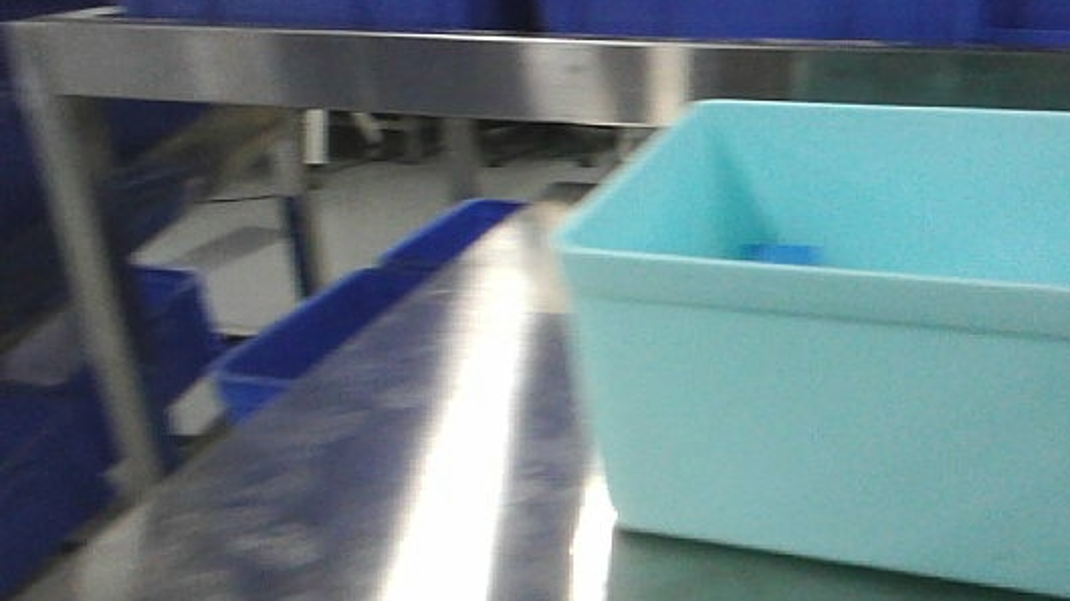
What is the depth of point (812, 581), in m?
0.31
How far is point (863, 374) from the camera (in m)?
0.28
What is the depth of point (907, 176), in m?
0.47
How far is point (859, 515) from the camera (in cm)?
29.4
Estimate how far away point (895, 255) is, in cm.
48.6
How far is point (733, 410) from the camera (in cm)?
29.0
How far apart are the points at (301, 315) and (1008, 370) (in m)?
1.03
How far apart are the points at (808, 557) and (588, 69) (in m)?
0.48
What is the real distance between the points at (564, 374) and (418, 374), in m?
0.64
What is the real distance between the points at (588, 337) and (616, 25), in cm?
52.7
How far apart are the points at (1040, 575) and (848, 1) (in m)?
0.53
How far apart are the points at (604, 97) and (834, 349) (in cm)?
46.7
